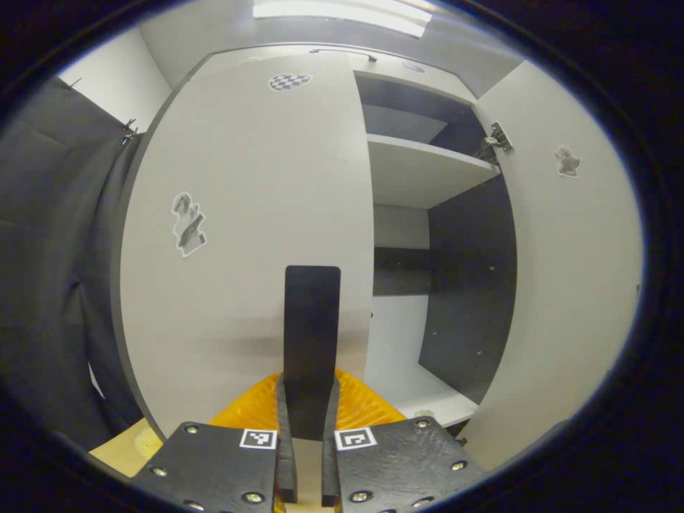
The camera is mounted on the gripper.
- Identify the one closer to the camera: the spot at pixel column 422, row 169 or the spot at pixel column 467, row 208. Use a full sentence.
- Comparing how far the spot at pixel column 422, row 169 and the spot at pixel column 467, row 208 are from the camera, the nearer is the spot at pixel column 422, row 169.
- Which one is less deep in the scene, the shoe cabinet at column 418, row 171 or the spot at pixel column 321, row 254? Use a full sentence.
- Of the shoe cabinet at column 418, row 171 and the spot at pixel column 321, row 254, the camera is closer to the spot at pixel column 321, row 254.
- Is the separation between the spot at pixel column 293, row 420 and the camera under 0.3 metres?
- yes
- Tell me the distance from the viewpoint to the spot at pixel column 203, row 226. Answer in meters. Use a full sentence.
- The depth of the spot at pixel column 203, row 226 is 0.164 metres.
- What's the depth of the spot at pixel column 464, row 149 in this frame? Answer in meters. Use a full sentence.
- The estimated depth of the spot at pixel column 464, row 149 from the camera is 0.324 metres.
